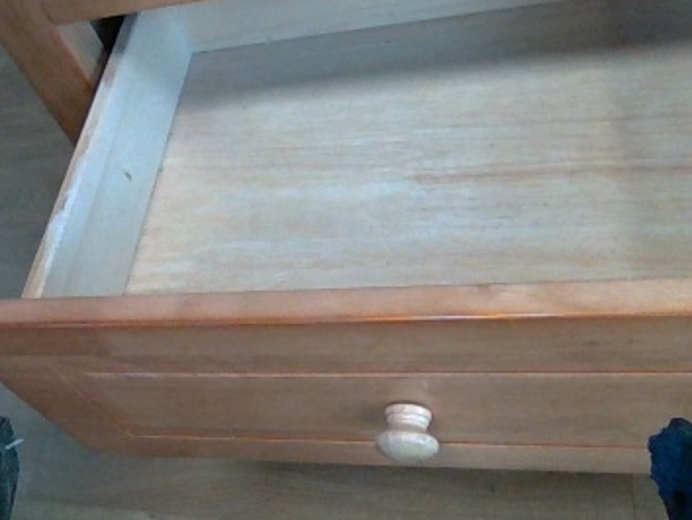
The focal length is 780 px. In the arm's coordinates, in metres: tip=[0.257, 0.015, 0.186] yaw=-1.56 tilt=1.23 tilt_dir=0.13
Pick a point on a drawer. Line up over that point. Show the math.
Drawer: at (453, 165)
Spot straight below the gripper: below the picture
Offset right in the picture ≈ 0.030 m
Offset up in the picture ≈ 0.263 m
Picture right, in the arm's axes = (cos(yaw), sin(yaw)) = (cos(-1.56), sin(-1.56)) = (0.011, -1.000)
Picture up, in the arm's axes = (-sin(yaw), cos(yaw)) = (1.000, 0.011)
Move = offset right × picture right + offset up × picture up = 0.030 × (0.011, -1.000) + 0.263 × (1.000, 0.011) = (0.263, -0.027) m
Goal = tip + move = (0.257, 0.015) + (0.263, -0.027) = (0.520, -0.012) m
Length of the move = √(0.263² + (-0.027)²) = 0.264 m
Lined up before moving (within 0.02 m)? 0.264 ≥ 0.02, so no
